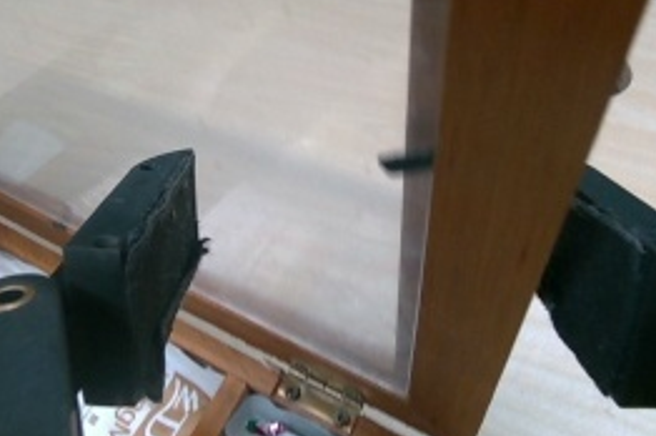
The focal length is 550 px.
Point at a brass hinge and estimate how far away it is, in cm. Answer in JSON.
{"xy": [329, 399], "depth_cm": 15.7}
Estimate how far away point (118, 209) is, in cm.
7.6
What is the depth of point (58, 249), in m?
0.202
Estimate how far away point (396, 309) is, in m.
0.095
